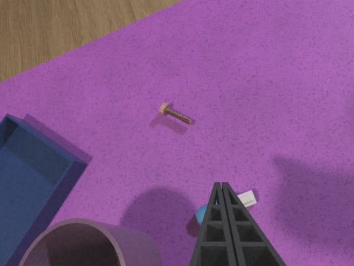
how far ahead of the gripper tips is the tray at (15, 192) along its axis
Estimated 14 centimeters.

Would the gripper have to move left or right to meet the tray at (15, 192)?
Left!

